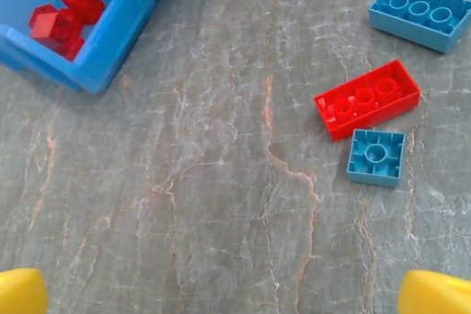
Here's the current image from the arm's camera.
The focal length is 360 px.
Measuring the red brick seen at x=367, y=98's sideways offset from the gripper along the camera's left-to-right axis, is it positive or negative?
Positive

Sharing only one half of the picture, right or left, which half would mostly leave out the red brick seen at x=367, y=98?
Left

